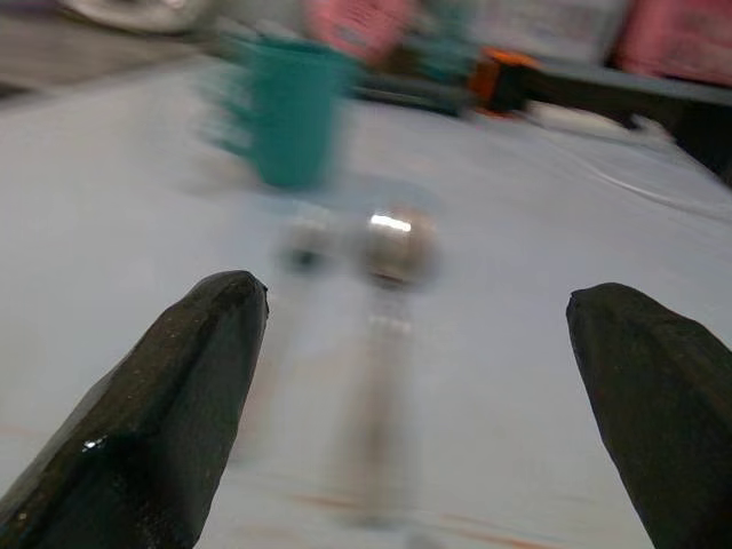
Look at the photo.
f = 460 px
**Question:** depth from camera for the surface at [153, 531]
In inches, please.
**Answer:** 2.4

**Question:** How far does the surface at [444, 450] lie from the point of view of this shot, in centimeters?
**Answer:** 16.6

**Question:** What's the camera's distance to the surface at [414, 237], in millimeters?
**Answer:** 259

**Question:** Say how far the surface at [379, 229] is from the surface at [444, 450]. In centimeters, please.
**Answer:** 14.0

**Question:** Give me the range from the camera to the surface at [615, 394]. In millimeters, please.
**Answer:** 82

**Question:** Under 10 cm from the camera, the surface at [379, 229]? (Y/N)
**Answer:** N

